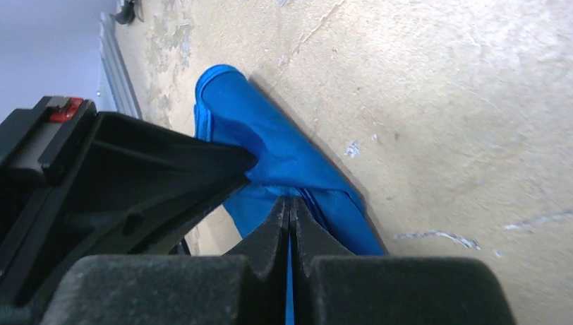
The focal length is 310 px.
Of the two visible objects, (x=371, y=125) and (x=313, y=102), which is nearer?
(x=371, y=125)

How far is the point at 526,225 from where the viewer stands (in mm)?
84

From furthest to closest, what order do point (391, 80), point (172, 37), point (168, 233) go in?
point (172, 37)
point (168, 233)
point (391, 80)

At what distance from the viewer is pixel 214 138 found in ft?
0.58

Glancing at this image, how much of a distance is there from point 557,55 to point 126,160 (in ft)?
0.51

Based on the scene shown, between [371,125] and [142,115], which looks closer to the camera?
[371,125]

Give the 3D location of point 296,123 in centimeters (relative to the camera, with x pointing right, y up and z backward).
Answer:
(0.5, 2.0, -15.8)

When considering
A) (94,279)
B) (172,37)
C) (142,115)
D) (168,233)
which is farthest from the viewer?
(142,115)

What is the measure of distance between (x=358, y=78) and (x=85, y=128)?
11.9 cm

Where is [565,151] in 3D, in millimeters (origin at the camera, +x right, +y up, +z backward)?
(72, 3, -76)

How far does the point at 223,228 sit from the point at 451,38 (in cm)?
19.7

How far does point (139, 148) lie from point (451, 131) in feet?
0.46

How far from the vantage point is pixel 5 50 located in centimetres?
45.9

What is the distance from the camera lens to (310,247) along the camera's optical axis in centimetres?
8.4

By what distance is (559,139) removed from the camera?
0.08 meters

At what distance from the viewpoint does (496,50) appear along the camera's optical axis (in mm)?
86

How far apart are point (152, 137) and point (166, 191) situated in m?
0.04

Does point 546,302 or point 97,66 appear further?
point 97,66

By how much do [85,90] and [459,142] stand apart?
2.107 feet

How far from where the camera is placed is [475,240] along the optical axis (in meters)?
0.10

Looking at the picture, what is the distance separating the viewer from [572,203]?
7.6 centimetres

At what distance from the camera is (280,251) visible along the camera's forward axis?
0.265 feet

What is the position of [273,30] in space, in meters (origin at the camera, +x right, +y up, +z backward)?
(-0.007, 0.070, -0.165)
